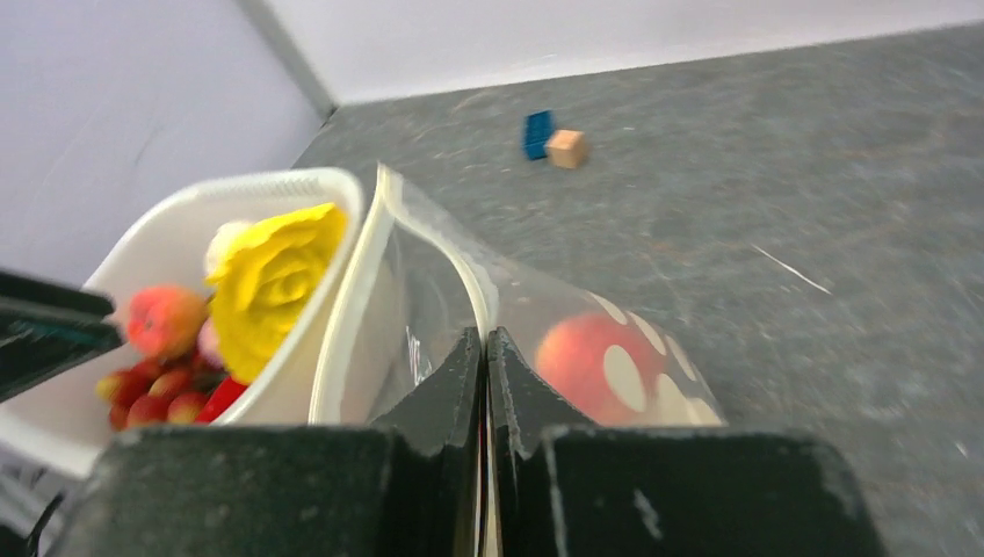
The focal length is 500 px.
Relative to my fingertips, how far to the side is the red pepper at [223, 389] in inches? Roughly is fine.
left 9 inches
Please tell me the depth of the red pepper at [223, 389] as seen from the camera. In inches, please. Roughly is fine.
~17 inches
